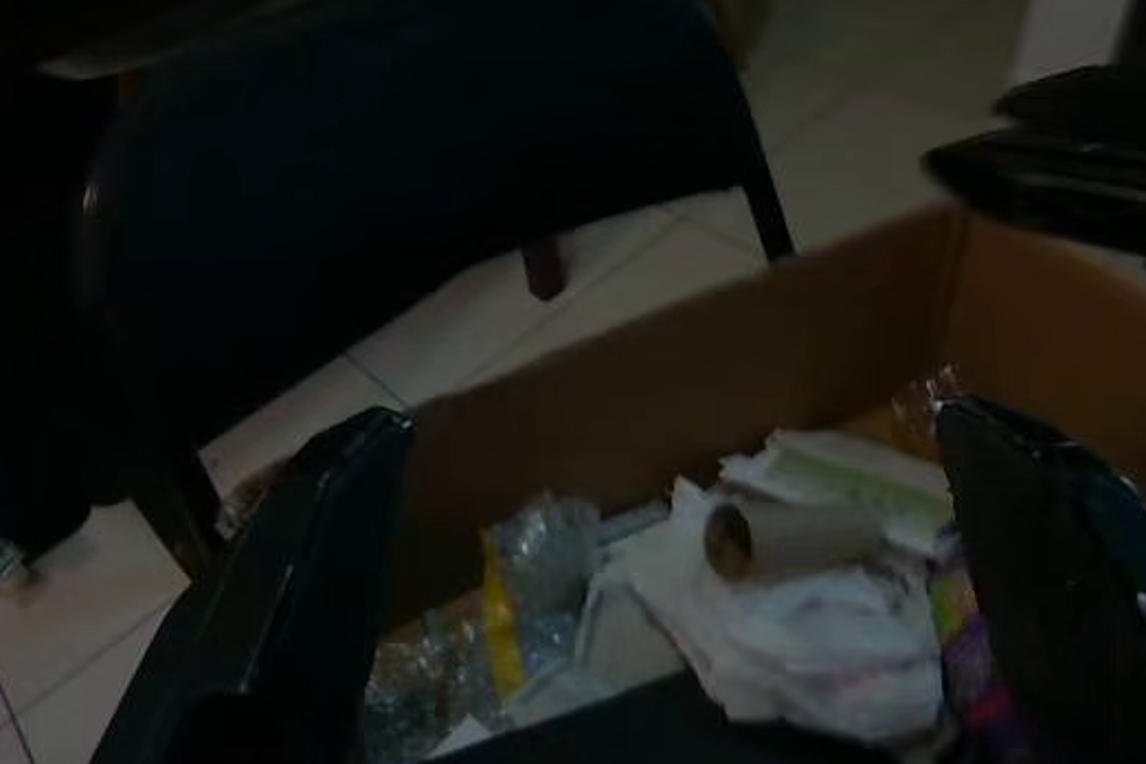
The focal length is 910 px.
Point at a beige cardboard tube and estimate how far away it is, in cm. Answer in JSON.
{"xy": [758, 538], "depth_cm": 46.4}
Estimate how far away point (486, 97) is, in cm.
55.2
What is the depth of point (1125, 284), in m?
0.488
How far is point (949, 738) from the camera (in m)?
0.452
